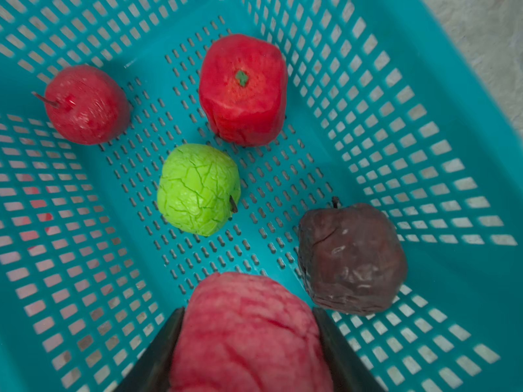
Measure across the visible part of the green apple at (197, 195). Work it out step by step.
Actual size ~ 6.4 cm
Edges: (190, 232), (209, 146)
Apparent size = sqrt((209 - 190)**2 + (232 - 146)**2) = 88 px
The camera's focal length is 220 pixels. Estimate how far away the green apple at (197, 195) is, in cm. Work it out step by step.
Distance = focal length * actual size / apparent size = 220 * 6.4 / 88 = 16.0 cm
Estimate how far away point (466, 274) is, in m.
0.14
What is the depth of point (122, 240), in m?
0.20
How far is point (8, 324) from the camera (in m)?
0.12
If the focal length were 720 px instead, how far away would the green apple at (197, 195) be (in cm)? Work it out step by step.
Distance = focal length * actual size / apparent size = 720 * 6.4 / 88 = 52.4 cm
